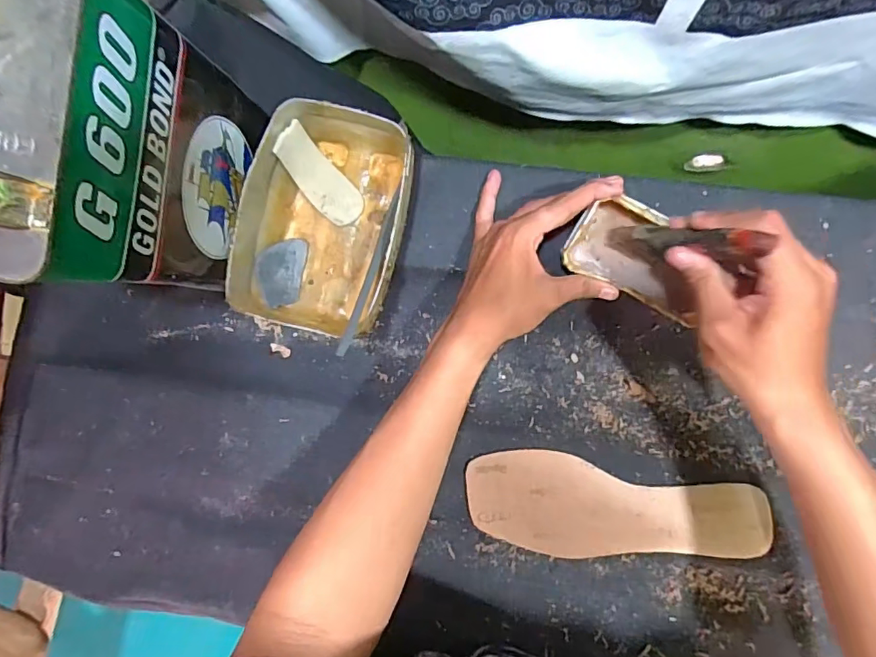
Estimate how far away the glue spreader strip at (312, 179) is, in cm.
44.4
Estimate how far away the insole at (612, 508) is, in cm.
43.7
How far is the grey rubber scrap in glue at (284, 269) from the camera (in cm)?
45.2
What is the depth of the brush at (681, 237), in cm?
34.3
